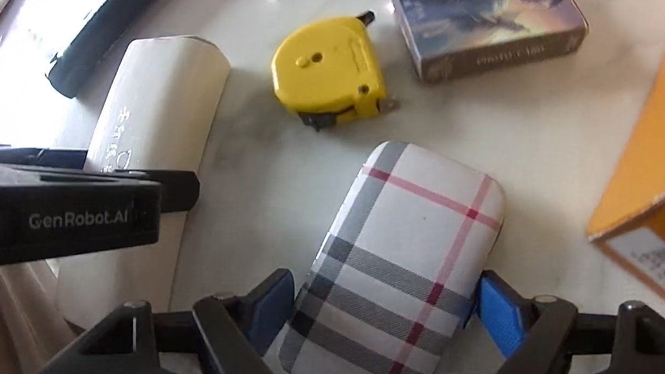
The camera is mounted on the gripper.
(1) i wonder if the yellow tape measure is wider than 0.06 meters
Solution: no
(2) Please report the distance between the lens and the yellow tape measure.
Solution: 0.161 meters
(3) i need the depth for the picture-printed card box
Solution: 0.164 meters
